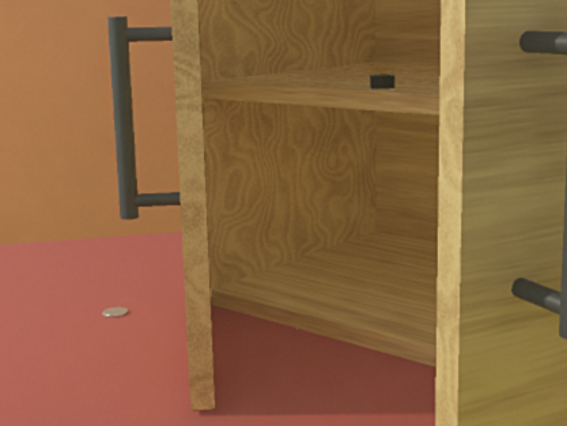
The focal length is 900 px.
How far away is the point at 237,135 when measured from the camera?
2.328 feet

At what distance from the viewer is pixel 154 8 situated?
3.766 feet

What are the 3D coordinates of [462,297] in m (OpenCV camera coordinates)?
(0.068, 0.032, 0.338)

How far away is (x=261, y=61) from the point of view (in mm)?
720

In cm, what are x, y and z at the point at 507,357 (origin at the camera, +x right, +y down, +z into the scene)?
(8.9, 5.7, 35.5)

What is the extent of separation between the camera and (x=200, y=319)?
1.679 ft

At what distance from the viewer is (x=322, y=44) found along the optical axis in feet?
2.55

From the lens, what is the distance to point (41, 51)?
3.707 feet

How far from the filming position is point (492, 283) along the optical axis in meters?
0.34

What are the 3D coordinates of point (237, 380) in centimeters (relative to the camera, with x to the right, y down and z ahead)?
(-2.9, 10.6, 57.1)

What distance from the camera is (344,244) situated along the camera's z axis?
83.2 centimetres

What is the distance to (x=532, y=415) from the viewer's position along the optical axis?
1.204 ft
